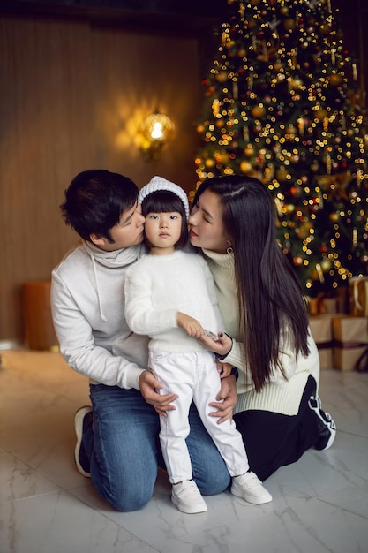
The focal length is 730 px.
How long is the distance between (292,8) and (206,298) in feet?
9.40

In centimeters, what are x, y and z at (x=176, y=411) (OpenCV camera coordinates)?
(-2, 44, 235)

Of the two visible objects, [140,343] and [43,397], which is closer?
[140,343]

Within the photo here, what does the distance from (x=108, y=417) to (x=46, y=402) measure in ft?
5.03

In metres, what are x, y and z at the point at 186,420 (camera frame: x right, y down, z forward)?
(0.01, 0.47, 2.38)

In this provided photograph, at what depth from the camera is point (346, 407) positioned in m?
3.51

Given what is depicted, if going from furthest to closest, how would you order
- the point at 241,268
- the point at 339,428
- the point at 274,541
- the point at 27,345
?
1. the point at 27,345
2. the point at 339,428
3. the point at 241,268
4. the point at 274,541

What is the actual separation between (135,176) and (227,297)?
4.04m

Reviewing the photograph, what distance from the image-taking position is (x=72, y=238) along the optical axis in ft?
20.3

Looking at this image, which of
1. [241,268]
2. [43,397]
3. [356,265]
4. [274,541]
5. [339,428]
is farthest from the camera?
[356,265]

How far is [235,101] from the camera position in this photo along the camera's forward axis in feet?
15.8

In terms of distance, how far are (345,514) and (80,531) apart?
2.69 ft

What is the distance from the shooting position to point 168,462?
237 cm

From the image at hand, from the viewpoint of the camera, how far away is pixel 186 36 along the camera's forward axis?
668 cm

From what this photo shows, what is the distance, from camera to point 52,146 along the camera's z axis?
19.8 ft

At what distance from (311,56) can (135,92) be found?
2.13m

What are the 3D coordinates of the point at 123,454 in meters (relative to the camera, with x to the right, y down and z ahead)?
(-0.20, 0.59, 2.43)

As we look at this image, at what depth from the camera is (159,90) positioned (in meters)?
6.53

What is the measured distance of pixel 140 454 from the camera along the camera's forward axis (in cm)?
244

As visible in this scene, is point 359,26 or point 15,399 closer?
point 15,399

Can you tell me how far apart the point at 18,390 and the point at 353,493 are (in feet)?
7.96

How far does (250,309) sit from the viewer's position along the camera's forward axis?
246 cm
